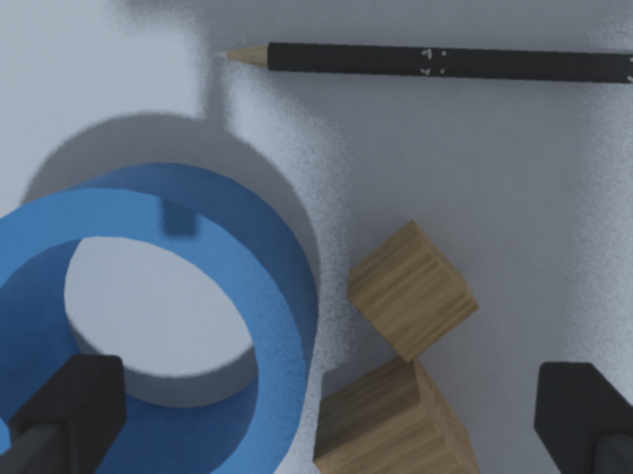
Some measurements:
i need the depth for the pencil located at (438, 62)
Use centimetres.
17.8 centimeters
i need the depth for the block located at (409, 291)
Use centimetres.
17.5 centimeters
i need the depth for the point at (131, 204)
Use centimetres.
15.3 centimeters
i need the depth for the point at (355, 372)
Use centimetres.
21.3 centimeters
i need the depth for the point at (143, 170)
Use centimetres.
18.2 centimeters
